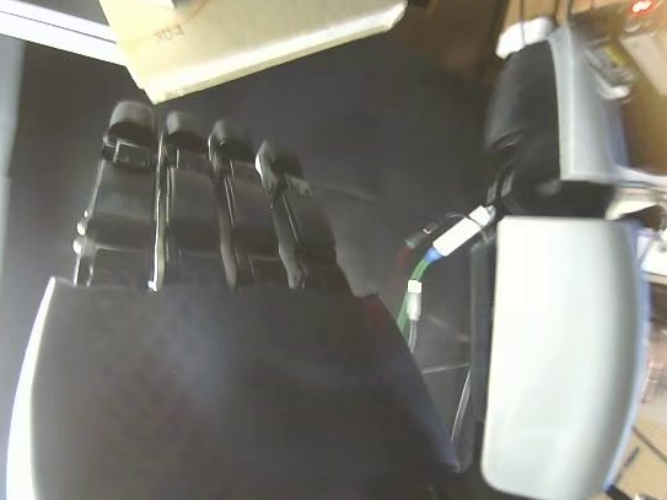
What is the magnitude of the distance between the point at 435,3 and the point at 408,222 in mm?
786

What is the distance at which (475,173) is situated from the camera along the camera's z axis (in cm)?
82.2

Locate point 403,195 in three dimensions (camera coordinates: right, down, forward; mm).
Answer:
(134, -103, 758)

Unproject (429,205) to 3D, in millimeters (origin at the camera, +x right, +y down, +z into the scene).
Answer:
(189, -87, 781)

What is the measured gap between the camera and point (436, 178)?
784mm

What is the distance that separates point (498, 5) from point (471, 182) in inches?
12.70

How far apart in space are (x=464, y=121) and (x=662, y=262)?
54.2cm

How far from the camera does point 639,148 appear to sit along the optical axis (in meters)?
0.677

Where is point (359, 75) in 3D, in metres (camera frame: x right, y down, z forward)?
(0.046, -0.315, 0.717)

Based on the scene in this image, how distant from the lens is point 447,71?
0.785 m

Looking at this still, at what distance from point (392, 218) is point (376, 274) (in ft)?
0.367

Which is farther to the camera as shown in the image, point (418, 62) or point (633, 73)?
point (418, 62)

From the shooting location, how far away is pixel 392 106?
29.21 inches

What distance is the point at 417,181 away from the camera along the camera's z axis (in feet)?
2.516

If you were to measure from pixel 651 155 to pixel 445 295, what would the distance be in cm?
43.9

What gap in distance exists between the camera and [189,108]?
24.08 inches

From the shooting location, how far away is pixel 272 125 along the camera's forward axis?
0.666 meters

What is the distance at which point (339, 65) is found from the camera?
703 mm

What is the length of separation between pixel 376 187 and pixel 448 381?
1.424ft
